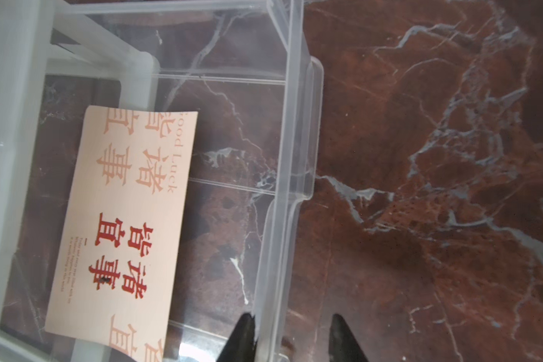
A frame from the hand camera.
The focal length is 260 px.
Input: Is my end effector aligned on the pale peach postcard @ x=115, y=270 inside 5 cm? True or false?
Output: false
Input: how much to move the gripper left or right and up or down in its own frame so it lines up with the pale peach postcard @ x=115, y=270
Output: Move 113 mm to the left and 36 mm down.
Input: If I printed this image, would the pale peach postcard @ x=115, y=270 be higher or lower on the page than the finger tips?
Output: In the image, the pale peach postcard @ x=115, y=270 appears higher than the finger tips.
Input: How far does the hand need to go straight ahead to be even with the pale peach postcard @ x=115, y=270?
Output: Still 60 mm.
